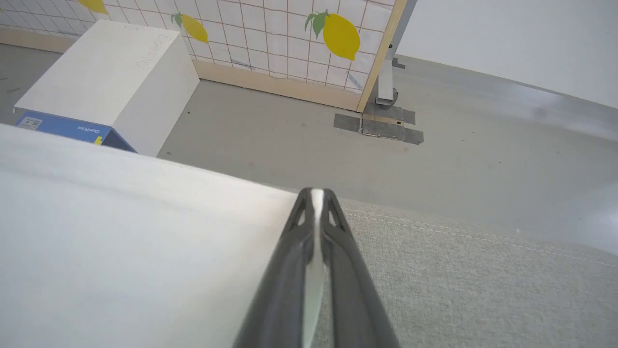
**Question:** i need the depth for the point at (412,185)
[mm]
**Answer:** 589 mm.

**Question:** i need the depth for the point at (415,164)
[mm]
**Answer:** 620 mm.

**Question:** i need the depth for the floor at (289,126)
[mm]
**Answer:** 644 mm.

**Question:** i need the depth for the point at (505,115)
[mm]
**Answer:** 731 mm.

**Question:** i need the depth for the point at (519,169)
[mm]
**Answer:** 638 mm.

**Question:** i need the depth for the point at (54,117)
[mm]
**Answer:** 433 mm.

